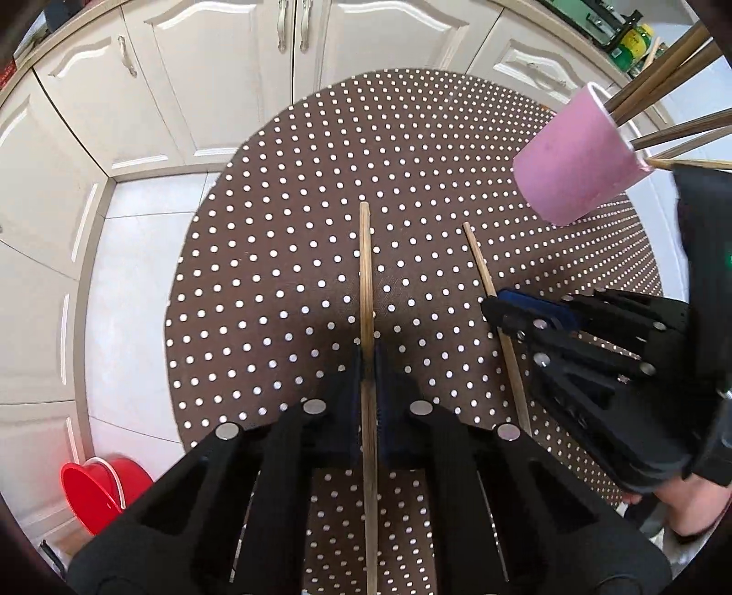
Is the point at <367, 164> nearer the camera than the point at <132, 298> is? yes
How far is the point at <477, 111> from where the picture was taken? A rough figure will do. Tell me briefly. The point at <477, 111> is at a depth of 211 mm.
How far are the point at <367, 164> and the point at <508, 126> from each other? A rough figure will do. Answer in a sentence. The distance separating the point at <367, 164> and the point at <508, 126> is roughly 160 mm.
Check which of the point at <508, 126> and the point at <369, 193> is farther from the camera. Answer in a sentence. As for the point at <508, 126> and the point at <369, 193>, the farther away is the point at <508, 126>.
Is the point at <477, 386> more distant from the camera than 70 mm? yes
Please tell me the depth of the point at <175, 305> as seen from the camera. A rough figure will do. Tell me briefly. The depth at the point at <175, 305> is 125 mm.
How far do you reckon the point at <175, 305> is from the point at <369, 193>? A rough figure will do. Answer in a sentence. As the crow flies, the point at <175, 305> to the point at <369, 193> is 128 mm.
